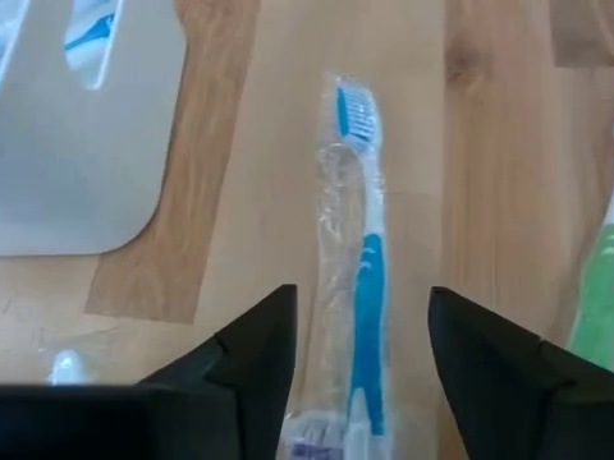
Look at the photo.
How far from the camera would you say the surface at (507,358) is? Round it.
3 in.
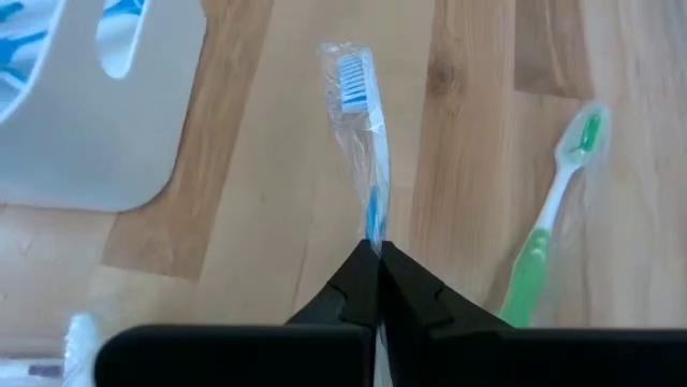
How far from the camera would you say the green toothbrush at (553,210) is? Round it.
6 in.
